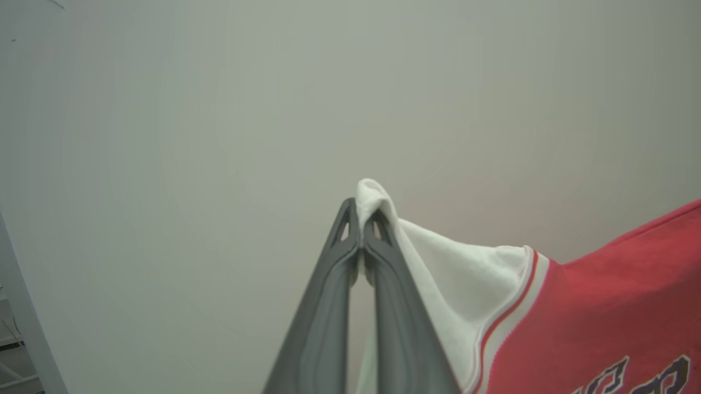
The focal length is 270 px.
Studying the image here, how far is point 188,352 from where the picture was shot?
0.44 meters

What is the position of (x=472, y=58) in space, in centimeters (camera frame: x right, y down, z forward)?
(19.8, -20.8, 42.7)

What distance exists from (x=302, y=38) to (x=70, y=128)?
1.262 feet

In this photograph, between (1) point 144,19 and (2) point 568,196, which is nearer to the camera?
(1) point 144,19

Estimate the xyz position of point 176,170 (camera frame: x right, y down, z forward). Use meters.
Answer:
(-0.266, -0.026, 0.401)

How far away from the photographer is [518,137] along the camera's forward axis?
1.423 feet

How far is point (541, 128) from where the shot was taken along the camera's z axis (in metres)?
0.44

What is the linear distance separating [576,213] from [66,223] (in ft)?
2.78

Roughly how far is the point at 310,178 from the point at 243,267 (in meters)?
0.18

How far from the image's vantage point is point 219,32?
0.40m

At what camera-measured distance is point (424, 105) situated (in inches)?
16.63

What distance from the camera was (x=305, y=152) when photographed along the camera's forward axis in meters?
0.41

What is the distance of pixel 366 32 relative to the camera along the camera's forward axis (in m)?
0.42

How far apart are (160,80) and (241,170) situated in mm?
182

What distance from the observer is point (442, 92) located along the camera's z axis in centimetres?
42.4

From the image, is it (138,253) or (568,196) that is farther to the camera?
(568,196)

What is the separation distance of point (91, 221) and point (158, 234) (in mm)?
109

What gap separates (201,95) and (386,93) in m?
0.28

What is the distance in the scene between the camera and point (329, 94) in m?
0.41

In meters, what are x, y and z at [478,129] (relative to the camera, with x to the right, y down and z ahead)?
(0.207, -0.094, 0.430)
